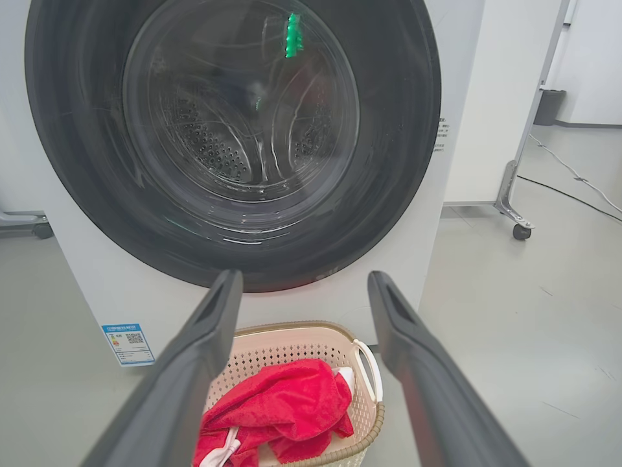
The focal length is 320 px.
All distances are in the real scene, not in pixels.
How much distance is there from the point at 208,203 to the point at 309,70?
0.749ft

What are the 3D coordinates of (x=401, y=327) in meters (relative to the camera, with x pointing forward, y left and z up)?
(0.077, -0.022, -0.023)

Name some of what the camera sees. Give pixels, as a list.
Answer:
- glass [239,123]

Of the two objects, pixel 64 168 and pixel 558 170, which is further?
pixel 558 170

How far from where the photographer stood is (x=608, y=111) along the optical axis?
2.674m

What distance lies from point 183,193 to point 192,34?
0.654ft

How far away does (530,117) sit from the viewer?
1.017m

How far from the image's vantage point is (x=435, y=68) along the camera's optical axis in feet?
1.175

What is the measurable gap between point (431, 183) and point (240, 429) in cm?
45.5

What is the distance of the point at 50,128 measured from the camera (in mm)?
365

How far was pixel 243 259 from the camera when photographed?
462 mm

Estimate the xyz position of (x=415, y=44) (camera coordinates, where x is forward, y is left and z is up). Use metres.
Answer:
(0.349, -0.113, 0.204)

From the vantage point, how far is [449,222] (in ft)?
3.956

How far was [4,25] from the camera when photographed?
341 mm

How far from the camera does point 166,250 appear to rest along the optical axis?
17.50 inches

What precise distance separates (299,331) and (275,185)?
24.6 cm

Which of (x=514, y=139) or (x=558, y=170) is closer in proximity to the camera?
(x=514, y=139)

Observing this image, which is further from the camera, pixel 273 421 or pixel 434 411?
pixel 273 421
